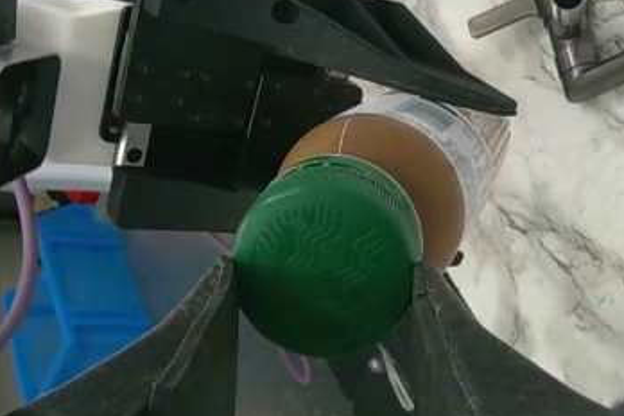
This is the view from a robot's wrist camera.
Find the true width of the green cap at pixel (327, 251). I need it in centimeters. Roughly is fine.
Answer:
4 centimeters
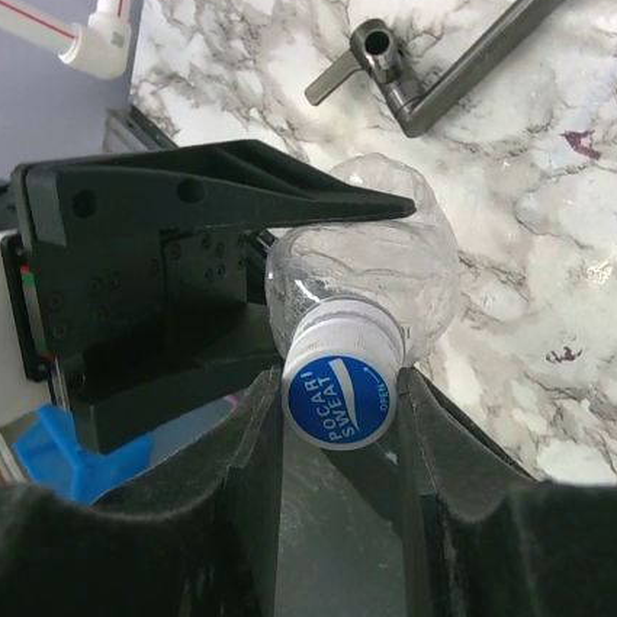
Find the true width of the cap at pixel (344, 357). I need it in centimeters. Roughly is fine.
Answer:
3 centimeters
